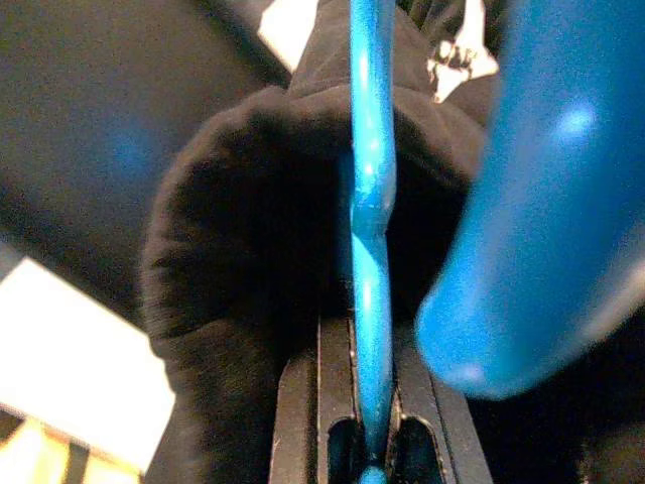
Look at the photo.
From where this photo was taken, how far away is point (283, 175)?
A: 8.3 centimetres B: 4.4 centimetres
Answer: A
how far is it point (564, 140) to point (270, 296)
A: 6.6 centimetres B: 30.0 centimetres C: 14.0 centimetres
Answer: A
Where along the depth axis is point (402, 351), counting from the camera?
A: 4.1 centimetres B: 7.3 centimetres C: 1.3 centimetres D: 2.3 centimetres
Answer: B
Estimate how far from the lens point (270, 296) is.
A: 8.6 centimetres B: 17.1 centimetres
Answer: A
Measure the straight-line distance from point (402, 351) to point (204, 272).
A: 1.9 centimetres B: 4.0 centimetres
Answer: B
What's the camera's distance to point (204, 272)?
A: 4.9 centimetres B: 3.0 centimetres C: 13.0 centimetres D: 7.9 centimetres
Answer: D
Point (549, 257) is how far from the camera?
A: 11.8 centimetres B: 8.3 centimetres
Answer: B
Point (564, 140): more than 4.4 centimetres from the lens or not?
A: No B: Yes
Answer: B
